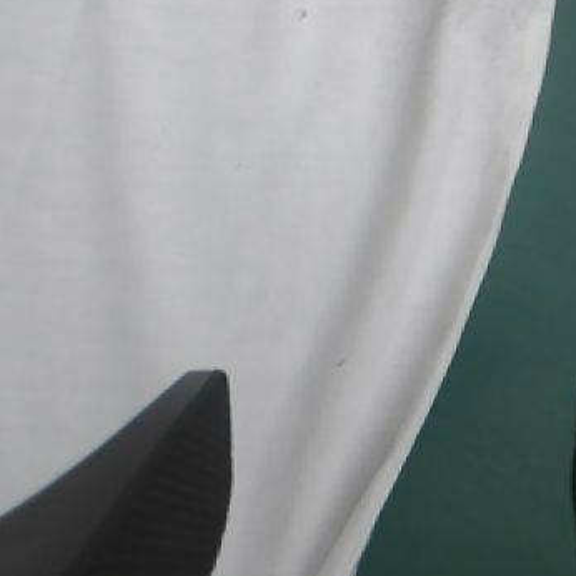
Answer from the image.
Q1. Which horizontal and vertical shift centers the end effector on the white short-sleeved cloth T-shirt located at (x=200, y=105)? No need to be exact.
A1. Left: 6 centimeters and up: 2 centimeters

Q2. In gripper-forward terms, how far away is the white short-sleeved cloth T-shirt located at (x=200, y=105) from the tips? No need to be exact.
A2. Around 14 centimeters

